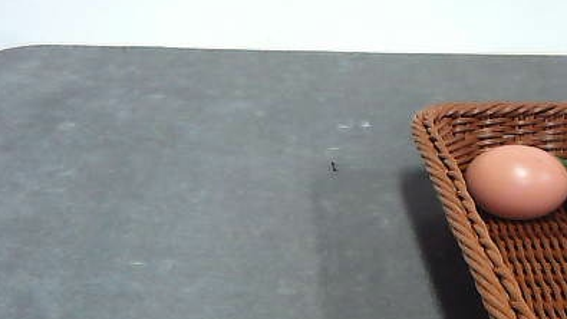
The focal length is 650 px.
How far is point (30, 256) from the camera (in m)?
0.37
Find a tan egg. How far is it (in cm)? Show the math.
Location: (518, 183)
Edge pixels: (517, 145), (517, 219)
Size in pixels = 219 - 145 = 74 px
Actual size ≈ 4.3 cm
Depth = focal length * actual size / size in pixels = 650 * 4.3 / 74 = 37.8 cm
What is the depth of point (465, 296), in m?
0.35
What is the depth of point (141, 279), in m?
0.36
